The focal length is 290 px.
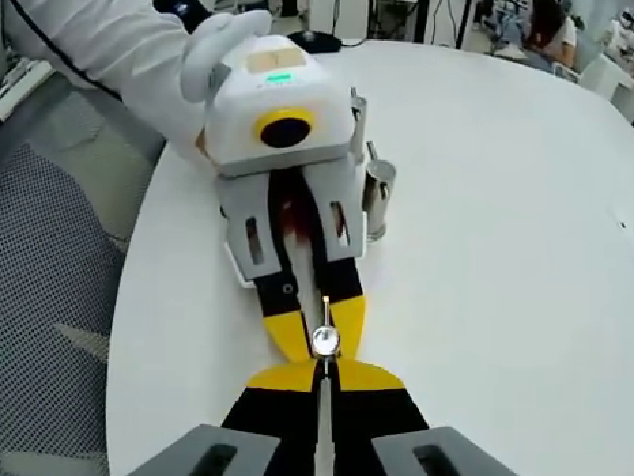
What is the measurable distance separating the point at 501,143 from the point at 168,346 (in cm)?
40.0

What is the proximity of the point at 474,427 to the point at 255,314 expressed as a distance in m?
0.168

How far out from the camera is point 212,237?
0.724ft

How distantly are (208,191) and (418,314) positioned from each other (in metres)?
0.204

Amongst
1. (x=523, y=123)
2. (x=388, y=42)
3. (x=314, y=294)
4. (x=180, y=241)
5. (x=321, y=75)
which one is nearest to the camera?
(x=321, y=75)

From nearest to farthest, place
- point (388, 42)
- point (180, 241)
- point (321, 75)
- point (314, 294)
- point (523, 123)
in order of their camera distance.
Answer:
point (321, 75)
point (314, 294)
point (180, 241)
point (523, 123)
point (388, 42)

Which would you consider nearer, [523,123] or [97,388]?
[97,388]

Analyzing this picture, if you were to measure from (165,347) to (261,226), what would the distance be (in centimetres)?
11.3

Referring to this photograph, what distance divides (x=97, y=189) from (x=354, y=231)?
0.269 metres

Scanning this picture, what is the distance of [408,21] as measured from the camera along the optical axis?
1.709m

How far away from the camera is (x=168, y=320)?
0.598 feet

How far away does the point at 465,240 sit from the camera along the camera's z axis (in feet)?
0.704

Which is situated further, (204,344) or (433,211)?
(433,211)

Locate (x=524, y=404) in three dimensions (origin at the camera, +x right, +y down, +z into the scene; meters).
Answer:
(0.148, 0.119, 0.138)

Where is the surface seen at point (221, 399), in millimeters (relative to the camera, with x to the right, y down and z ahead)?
(-60, 102, 154)

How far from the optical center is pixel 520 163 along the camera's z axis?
0.269m

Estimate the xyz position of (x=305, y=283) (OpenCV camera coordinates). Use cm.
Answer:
(-0.8, 3.2, 19.8)

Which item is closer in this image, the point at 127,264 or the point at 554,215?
the point at 127,264

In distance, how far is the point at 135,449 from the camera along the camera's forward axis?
12.6cm

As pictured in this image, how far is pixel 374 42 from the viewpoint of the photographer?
46.2 centimetres

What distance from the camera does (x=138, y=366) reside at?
16.1cm

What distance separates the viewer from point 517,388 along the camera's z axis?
0.480 feet

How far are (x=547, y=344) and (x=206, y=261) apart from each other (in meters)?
0.278
